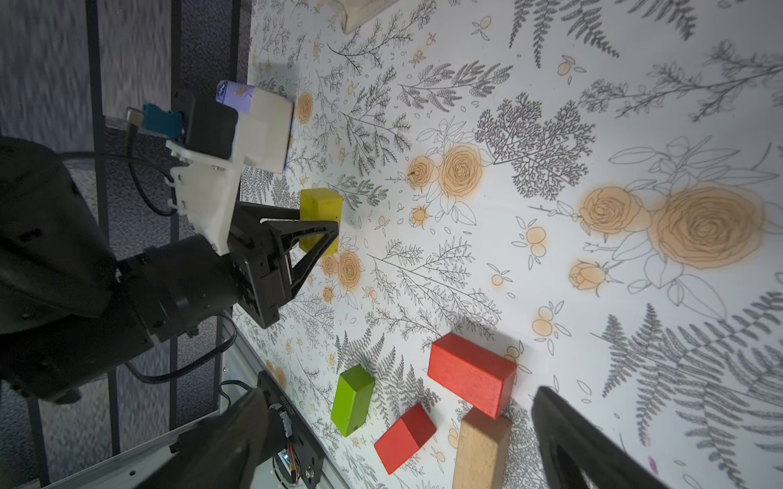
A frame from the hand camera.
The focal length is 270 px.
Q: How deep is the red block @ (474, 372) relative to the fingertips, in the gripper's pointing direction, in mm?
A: 78 millimetres
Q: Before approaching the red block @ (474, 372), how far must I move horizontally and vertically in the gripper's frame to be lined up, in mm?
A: right: 56 millimetres and down: 77 millimetres
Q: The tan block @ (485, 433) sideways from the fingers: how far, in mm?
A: right: 63 millimetres
